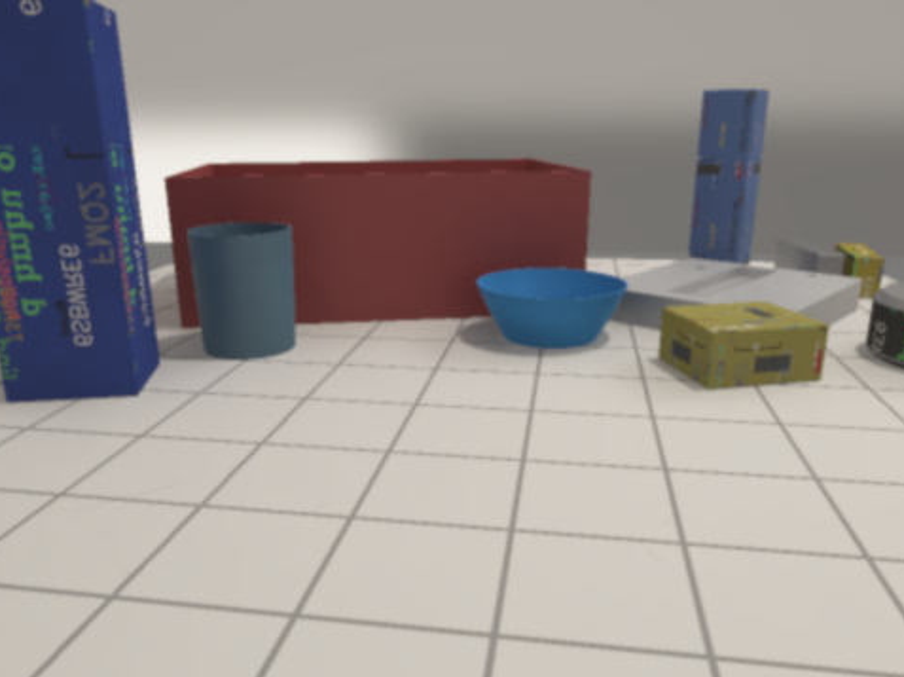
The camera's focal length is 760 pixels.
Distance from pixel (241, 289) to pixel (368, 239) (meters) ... 0.102
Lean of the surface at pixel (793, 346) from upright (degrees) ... 0
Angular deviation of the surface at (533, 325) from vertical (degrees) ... 28
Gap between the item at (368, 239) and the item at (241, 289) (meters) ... 0.019
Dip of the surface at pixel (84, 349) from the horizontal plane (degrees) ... 90
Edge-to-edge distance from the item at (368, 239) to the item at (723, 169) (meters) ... 0.110
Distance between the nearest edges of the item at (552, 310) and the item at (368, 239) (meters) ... 0.005
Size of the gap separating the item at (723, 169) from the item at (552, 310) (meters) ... 0.156
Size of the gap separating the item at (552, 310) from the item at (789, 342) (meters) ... 0.028
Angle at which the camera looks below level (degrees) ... 16
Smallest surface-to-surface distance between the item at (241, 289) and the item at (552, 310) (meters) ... 0.106
